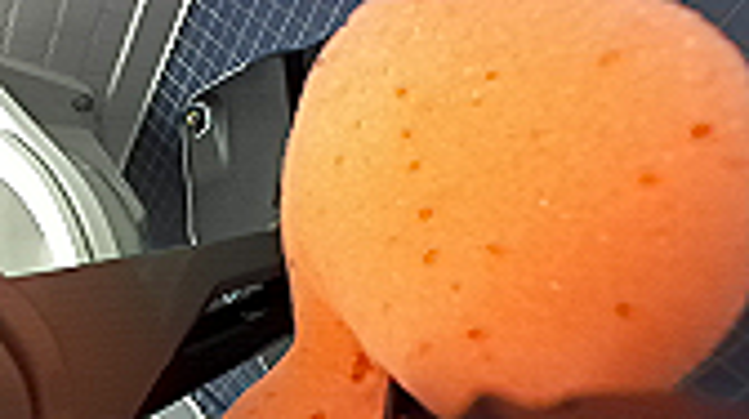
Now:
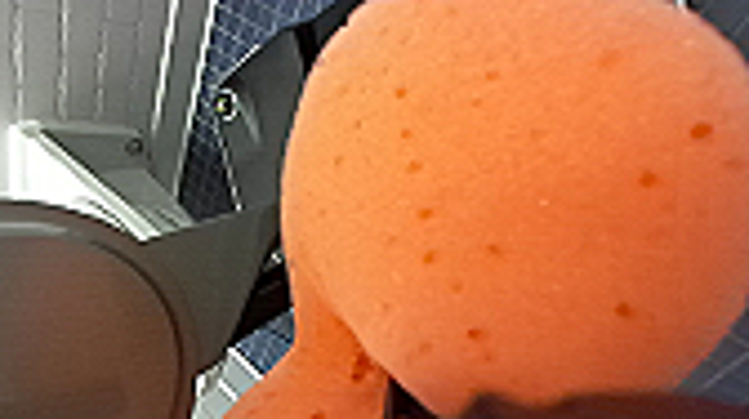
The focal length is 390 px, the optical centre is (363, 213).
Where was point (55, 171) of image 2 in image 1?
out of view
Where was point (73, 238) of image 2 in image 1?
out of view
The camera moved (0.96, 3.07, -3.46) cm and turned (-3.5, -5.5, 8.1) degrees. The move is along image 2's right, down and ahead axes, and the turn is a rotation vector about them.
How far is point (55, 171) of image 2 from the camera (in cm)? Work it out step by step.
Same point in image 1: out of view, so can't triangulate
Depth by eye ≈ 84.0 cm
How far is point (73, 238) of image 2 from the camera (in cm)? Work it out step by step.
Same point in image 1: out of view, so can't triangulate
Depth by eye ≈ 14.9 cm
